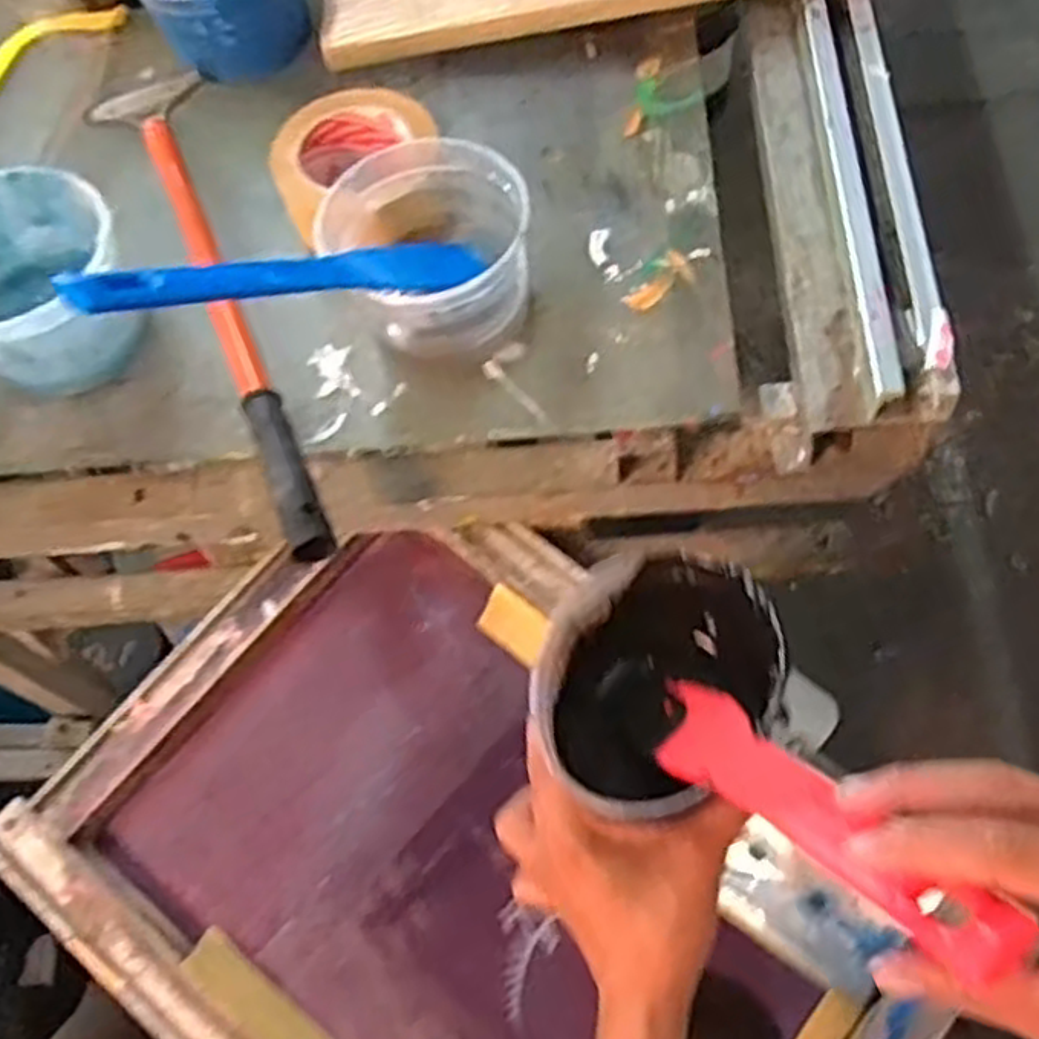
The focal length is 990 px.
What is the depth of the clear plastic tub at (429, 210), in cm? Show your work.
Edges: (421, 140), (421, 360)
True size ≈ 14.3 cm
Size in the image = 360 - 140 = 220 px
Depth = focal length * true size / size in the image = 990 * 14.3 / 220 = 64.3 cm
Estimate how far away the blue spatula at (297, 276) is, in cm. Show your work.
Edges: (56, 292), (485, 265)
True size ≈ 24.5 cm
Size in the image = sqrt((485 - 56)^2 + (292 - 265)^2) = 430 px
Depth = focal length * true size / size in the image = 990 * 24.5 / 430 = 56.4 cm
